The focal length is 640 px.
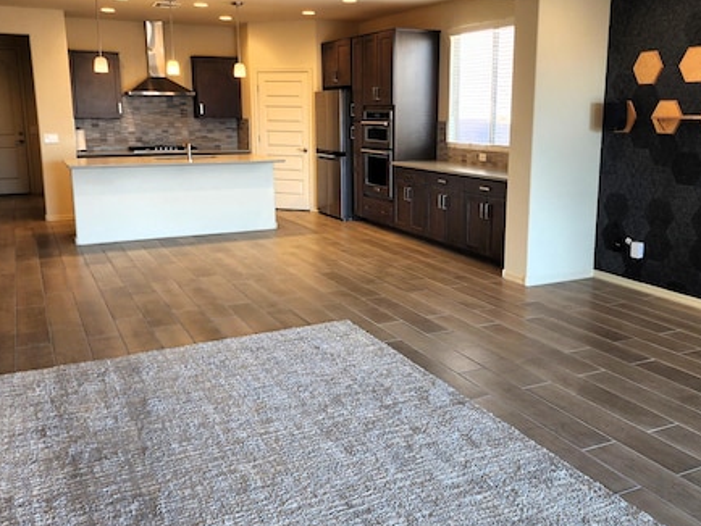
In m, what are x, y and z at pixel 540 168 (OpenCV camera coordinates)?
(1.55, -0.77, 5.15)

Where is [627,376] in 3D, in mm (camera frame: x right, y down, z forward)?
(1515, 620, 3467)

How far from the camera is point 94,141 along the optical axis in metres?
9.45

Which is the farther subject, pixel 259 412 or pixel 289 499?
pixel 259 412

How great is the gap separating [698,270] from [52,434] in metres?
4.28

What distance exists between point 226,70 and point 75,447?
783cm

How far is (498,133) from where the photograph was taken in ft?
21.9

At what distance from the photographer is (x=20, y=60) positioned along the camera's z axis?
1054cm

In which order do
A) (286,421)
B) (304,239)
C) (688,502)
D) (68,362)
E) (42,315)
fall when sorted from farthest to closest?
(304,239) > (42,315) > (68,362) > (286,421) > (688,502)

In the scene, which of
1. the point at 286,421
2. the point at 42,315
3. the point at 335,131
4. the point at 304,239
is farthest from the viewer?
the point at 335,131

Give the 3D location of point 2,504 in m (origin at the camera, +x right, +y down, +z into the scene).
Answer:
(-1.25, 0.87, 2.40)

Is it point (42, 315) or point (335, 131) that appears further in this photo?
point (335, 131)

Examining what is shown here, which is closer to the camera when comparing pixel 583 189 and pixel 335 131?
pixel 583 189

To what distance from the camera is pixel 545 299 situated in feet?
16.2

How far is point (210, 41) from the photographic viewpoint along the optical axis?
9.67 meters

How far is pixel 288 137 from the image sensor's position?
9.23 m

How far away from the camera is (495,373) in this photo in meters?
3.52

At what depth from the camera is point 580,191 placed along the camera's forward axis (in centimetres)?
535

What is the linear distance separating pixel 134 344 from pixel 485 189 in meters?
3.48

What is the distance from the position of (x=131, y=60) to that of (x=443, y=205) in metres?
5.43

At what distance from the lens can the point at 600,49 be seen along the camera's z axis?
16.8ft

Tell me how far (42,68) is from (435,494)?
7.70 metres

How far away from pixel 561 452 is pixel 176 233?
5462 millimetres
